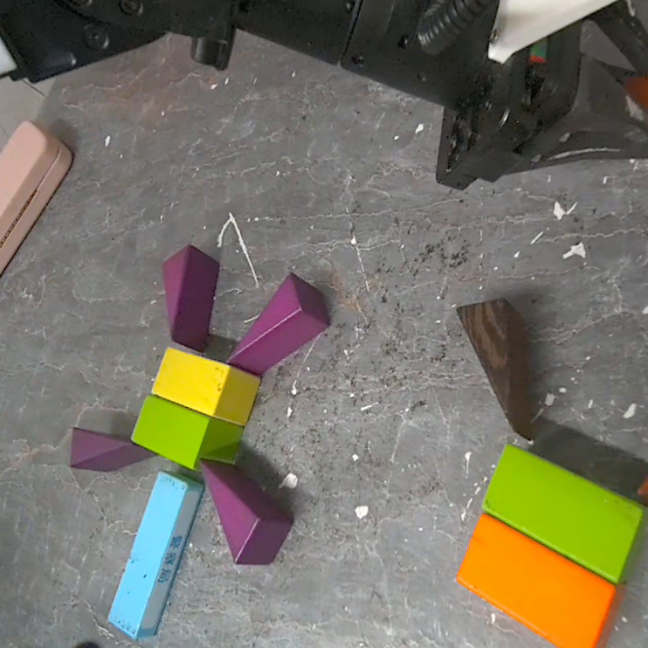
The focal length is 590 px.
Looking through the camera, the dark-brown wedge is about twenty-seven centimetres away.
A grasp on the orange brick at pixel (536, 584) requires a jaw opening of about three centimetres.
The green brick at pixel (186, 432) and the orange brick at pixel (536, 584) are twenty-two centimetres apart.
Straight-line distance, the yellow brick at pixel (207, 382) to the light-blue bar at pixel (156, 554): ten centimetres.
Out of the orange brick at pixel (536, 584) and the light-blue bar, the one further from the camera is the light-blue bar.
